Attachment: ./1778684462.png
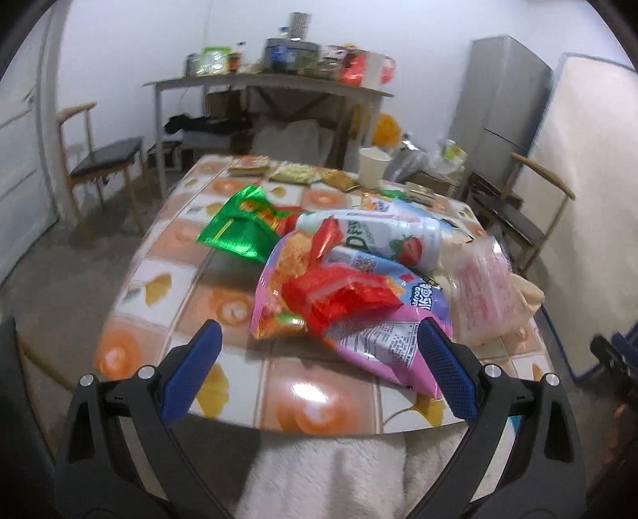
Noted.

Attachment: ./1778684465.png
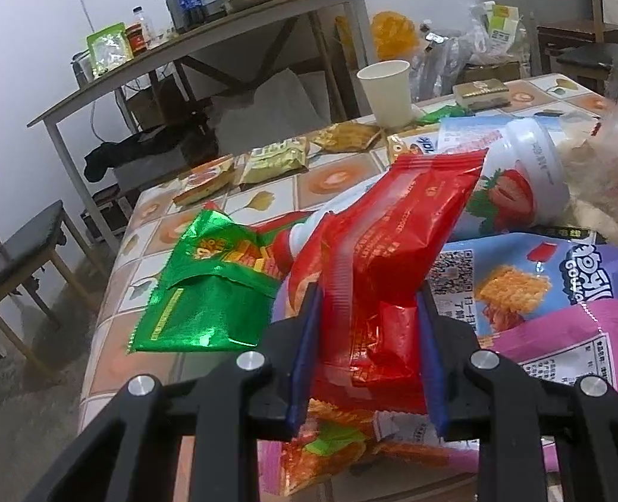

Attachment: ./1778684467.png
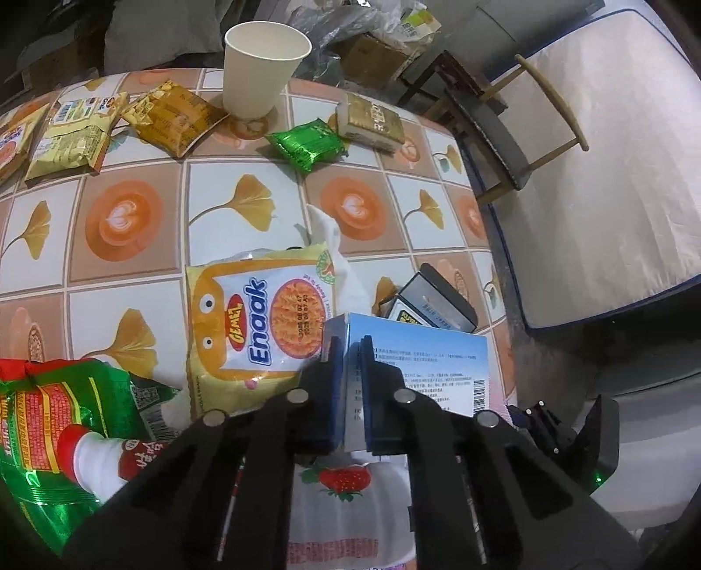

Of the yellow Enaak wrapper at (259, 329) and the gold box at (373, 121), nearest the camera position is the yellow Enaak wrapper.
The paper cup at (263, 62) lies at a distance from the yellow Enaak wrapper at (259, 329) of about 19 centimeters.
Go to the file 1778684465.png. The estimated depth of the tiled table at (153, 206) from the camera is 53 centimeters.
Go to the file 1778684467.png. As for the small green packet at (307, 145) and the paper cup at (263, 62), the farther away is the small green packet.
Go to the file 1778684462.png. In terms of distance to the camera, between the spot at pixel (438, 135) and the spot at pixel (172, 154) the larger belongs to the spot at pixel (438, 135).
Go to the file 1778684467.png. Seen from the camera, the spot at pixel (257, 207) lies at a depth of 19 centimeters.
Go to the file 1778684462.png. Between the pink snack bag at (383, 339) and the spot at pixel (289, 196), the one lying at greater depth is the spot at pixel (289, 196).
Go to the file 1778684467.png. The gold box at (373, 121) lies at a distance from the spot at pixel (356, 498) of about 31 centimeters.
